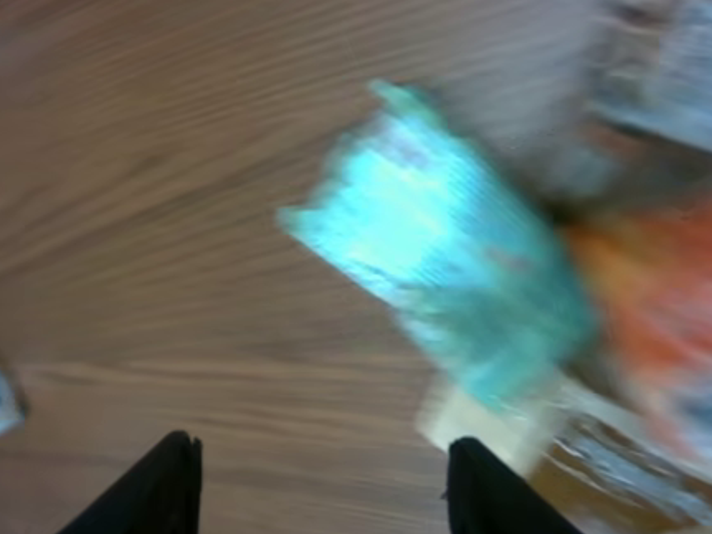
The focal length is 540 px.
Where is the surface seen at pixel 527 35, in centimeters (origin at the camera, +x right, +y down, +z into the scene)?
(6.4, -8.6, 20.0)

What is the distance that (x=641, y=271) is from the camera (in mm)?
166

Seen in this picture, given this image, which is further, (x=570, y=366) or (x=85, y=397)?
(x=85, y=397)

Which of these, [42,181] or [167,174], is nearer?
[167,174]

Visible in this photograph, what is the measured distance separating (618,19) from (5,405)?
1.432ft

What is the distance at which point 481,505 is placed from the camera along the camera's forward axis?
2.98 inches

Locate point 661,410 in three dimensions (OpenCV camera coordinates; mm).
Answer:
(97, 46, 173)

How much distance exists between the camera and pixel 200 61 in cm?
25.4

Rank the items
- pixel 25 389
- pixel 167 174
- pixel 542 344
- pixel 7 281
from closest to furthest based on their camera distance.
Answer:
pixel 542 344 < pixel 167 174 < pixel 7 281 < pixel 25 389

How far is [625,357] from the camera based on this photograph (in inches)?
6.86

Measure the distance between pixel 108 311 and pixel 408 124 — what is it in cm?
22.4

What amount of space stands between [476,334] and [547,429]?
50 millimetres

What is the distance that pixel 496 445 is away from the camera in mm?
235

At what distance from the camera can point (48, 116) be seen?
30.1cm

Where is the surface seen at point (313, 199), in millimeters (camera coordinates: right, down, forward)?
(-20, -32, 251)

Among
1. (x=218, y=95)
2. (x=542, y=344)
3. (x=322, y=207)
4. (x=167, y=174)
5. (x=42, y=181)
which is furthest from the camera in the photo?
(x=42, y=181)

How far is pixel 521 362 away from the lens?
206mm

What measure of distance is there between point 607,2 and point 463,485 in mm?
177

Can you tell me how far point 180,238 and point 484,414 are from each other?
179 mm

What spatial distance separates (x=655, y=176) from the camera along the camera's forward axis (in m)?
0.197

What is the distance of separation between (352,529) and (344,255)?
166 millimetres

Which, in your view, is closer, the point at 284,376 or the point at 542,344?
the point at 542,344

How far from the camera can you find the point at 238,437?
12.31 inches
